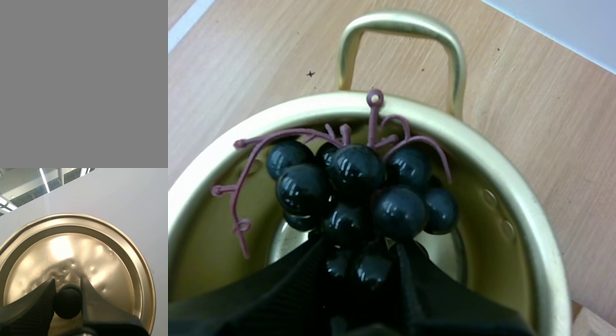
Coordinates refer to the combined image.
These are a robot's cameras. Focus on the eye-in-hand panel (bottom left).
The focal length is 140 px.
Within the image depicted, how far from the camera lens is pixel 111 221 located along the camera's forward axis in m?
0.27

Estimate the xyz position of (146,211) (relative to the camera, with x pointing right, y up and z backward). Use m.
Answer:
(0.129, 0.082, -0.279)

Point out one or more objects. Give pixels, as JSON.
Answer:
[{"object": "gold lid", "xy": [108, 262]}]

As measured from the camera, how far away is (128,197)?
0.28 m

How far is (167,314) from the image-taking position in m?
0.24

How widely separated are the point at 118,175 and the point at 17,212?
0.735 feet

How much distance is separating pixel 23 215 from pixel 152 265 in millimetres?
265

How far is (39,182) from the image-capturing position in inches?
16.88

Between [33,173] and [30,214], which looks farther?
[33,173]

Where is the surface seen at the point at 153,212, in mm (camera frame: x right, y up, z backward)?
(144, 81, -279)

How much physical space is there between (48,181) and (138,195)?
28.3 cm

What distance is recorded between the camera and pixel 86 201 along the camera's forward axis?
0.910 feet

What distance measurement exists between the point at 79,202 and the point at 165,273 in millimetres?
216

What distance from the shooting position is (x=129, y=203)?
28.1 cm

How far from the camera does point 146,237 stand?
26.6 centimetres

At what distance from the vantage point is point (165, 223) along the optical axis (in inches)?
10.78
